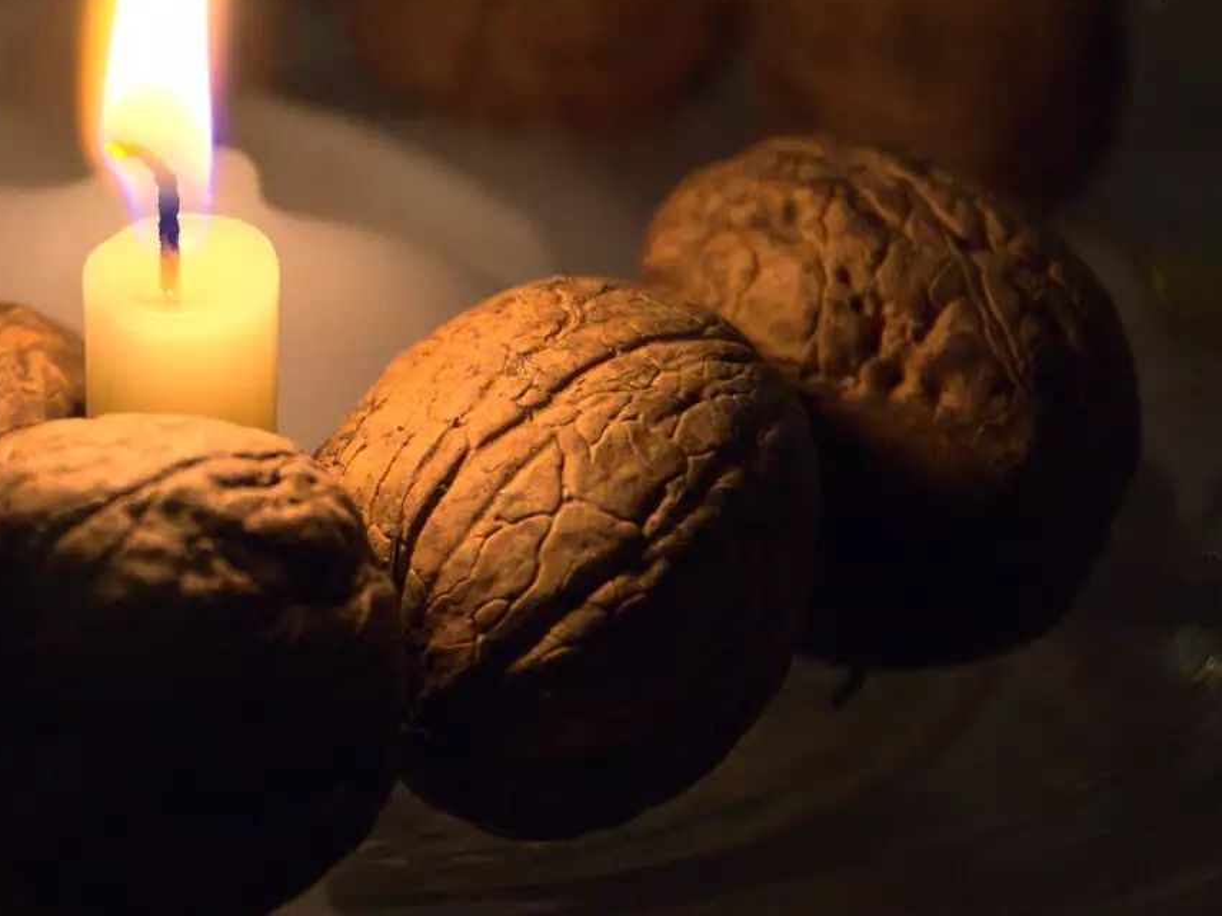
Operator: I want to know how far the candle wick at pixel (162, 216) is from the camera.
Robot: 27.6 centimetres
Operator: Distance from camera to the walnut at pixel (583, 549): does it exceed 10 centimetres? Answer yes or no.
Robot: yes
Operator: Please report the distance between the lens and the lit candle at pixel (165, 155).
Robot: 28.1 centimetres
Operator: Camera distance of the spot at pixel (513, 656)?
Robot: 26.4 centimetres
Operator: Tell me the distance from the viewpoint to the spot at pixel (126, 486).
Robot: 25.3 centimetres
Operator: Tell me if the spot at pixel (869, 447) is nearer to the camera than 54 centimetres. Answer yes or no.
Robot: yes
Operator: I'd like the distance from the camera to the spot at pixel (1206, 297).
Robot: 35.0 centimetres
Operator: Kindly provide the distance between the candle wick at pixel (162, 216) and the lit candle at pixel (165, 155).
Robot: 0.7 centimetres
